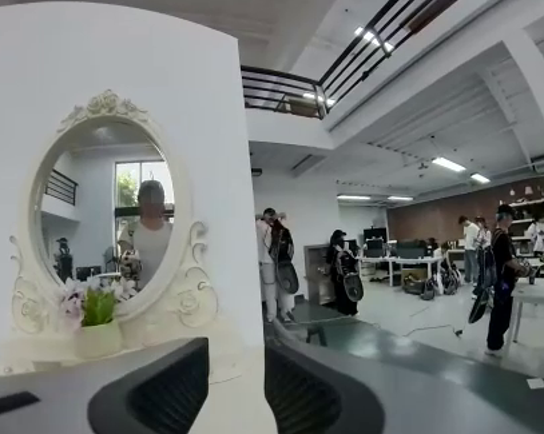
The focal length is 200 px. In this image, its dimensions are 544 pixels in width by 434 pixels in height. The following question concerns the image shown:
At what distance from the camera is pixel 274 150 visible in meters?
2.816

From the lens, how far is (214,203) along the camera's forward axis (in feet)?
1.946

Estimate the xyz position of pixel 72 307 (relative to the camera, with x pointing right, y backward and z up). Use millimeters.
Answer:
(-435, -288, -194)

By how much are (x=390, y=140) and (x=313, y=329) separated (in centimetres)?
330.1

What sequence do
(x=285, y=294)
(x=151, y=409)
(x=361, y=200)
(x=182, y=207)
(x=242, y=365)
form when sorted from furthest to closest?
(x=361, y=200), (x=285, y=294), (x=182, y=207), (x=242, y=365), (x=151, y=409)

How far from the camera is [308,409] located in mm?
59

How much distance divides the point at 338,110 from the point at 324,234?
2.416m

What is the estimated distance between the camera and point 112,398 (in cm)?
3.6

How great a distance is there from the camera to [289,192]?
13.410 feet

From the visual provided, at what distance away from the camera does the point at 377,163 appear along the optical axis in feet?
12.856

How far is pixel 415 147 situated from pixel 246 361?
427.8cm

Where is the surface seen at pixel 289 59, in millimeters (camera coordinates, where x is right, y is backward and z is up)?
(425, -3478, 3022)

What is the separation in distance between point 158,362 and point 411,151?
461.5cm

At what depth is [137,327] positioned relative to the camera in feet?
1.356

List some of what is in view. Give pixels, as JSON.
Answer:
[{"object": "balcony rail", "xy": [406, 16]}]

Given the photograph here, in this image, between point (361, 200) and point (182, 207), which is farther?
point (361, 200)

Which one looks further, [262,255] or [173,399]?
[262,255]

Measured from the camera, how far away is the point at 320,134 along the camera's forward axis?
2.862 meters
